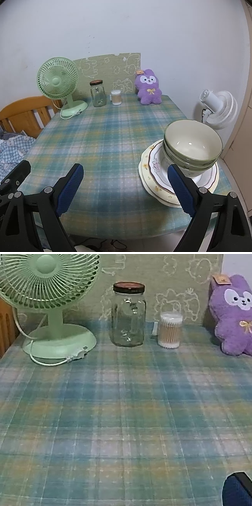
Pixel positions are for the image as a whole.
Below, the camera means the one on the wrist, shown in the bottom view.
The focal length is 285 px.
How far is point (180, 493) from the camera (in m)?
0.31
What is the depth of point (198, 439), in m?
0.39
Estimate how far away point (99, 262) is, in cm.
50.0
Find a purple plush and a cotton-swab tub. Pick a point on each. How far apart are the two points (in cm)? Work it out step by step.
Purple plush: at (238, 317), depth: about 61.2 cm
Cotton-swab tub: at (169, 330), depth: about 63.0 cm
Difference in the image plane: about 17.6 cm
Depth difference = 63.0 - 61.2 = 1.8 cm
Distance = sqrt(difference in the image plane^2 + depth difference^2) = sqrt(17.6^2 + 1.8^2) = 17.7 cm
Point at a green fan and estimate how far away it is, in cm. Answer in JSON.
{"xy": [49, 282], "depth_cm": 47.9}
